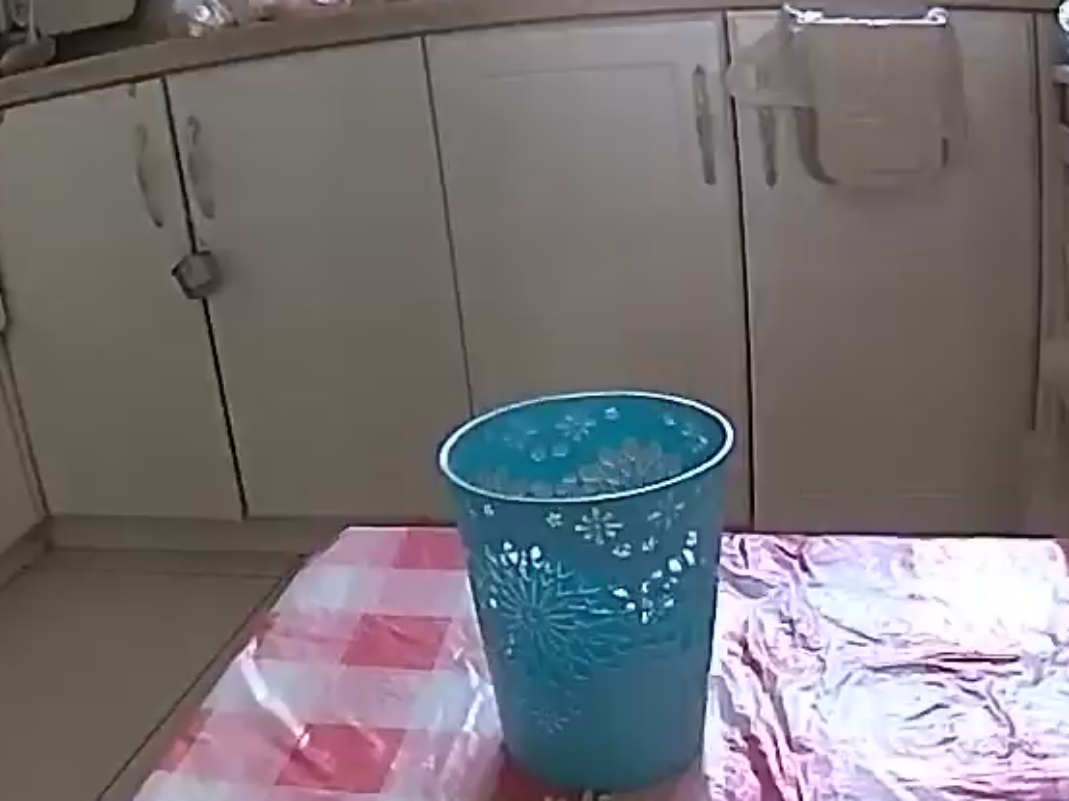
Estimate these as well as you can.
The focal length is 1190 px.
So how far away from us is the blue basket in this picture? In centimetres, please.
Somewhere near 47.1 centimeters.

I'm curious how wide the blue basket is. In centimetres, please.
My estimate is 10.9 centimeters.

Let me know the length of the blue basket. In centimetres, please.
Roughly 19.4 centimeters at its longest.

